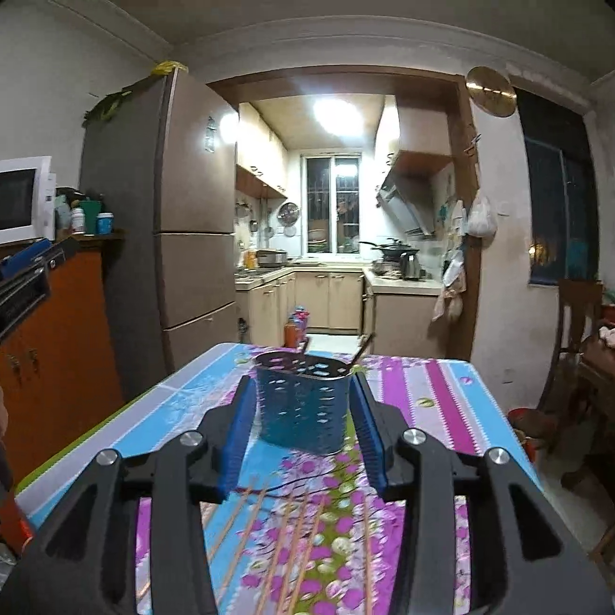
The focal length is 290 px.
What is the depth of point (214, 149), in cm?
112.6
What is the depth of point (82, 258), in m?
0.797
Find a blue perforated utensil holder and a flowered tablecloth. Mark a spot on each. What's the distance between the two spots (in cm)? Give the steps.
Blue perforated utensil holder: at (302, 403), depth ≈ 40.7 cm
Flowered tablecloth: at (420, 393), depth ≈ 59.6 cm
Offset across the image ≈ 26.9 cm
Depth offset = 59.6 - 40.7 = 18.9 cm
Straight-line distance = √(offset across the image² + depth offset²) = √(26.9² + 18.9²) = 32.9 cm
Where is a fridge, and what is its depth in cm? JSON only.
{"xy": [188, 212], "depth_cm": 103.2}
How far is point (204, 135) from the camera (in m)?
1.029
